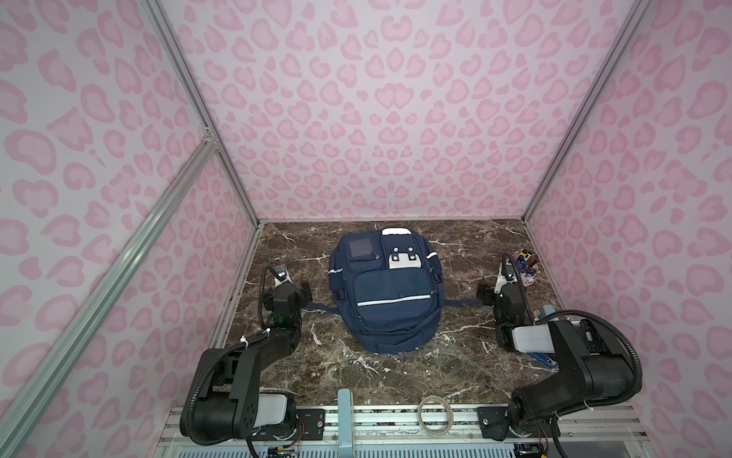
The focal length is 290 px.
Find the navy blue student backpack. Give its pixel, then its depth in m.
(387, 283), 0.909 m
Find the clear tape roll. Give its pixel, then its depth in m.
(451, 417), 0.739 m
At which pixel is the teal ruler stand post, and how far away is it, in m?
(345, 397), 0.741 m
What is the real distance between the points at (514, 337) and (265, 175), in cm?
98.9
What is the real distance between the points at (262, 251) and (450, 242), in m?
0.754
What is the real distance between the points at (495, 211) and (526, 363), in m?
0.642
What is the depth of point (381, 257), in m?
0.970
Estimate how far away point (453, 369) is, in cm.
84.1
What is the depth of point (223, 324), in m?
0.974
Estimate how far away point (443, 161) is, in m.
1.065
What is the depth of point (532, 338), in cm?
62.2
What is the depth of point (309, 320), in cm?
94.5
